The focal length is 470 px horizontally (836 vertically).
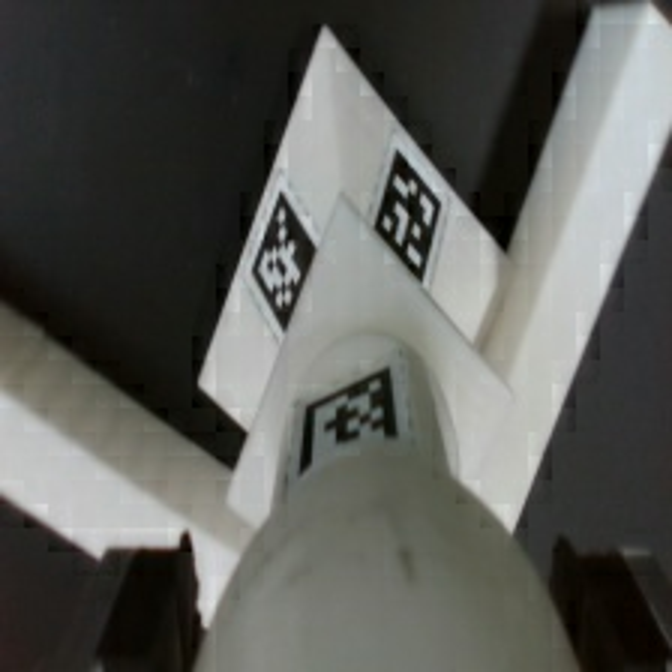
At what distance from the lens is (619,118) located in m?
0.147

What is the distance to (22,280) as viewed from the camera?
175 mm

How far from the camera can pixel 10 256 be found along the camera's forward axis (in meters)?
0.173

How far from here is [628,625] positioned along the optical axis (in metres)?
0.077

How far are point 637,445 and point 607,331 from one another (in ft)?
0.115

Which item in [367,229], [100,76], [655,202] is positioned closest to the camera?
[367,229]

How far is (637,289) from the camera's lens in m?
0.192

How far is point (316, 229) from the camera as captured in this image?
0.161 meters

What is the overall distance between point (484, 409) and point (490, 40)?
0.084 m

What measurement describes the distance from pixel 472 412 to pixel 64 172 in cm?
14.7

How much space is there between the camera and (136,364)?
183 mm

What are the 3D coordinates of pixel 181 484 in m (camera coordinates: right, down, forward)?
(-0.059, 0.032, 0.175)

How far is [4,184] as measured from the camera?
0.554ft

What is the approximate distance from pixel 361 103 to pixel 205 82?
55mm

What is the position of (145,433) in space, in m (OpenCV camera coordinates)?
(-0.074, 0.022, 0.179)

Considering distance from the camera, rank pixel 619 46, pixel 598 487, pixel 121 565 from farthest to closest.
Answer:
pixel 598 487 → pixel 619 46 → pixel 121 565

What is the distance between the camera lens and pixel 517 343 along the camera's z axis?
0.158 meters

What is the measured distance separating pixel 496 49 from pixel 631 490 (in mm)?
126

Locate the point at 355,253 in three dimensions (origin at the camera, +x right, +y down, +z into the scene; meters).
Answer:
(0.004, -0.011, 0.120)

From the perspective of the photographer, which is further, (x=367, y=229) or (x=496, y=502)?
(x=496, y=502)

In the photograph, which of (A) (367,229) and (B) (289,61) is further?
(B) (289,61)

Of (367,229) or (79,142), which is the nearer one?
(367,229)
